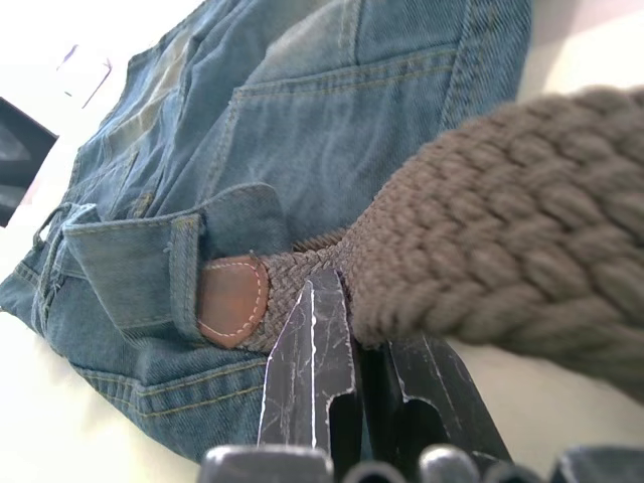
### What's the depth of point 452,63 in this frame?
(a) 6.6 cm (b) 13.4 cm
b

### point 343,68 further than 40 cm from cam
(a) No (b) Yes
a

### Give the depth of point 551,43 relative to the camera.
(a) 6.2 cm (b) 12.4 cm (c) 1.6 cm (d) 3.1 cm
b

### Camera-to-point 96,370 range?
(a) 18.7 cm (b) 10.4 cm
a

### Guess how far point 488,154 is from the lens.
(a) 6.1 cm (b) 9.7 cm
a

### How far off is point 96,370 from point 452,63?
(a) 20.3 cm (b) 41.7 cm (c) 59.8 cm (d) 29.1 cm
a

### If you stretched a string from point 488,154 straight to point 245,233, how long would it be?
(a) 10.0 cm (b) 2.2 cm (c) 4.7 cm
a

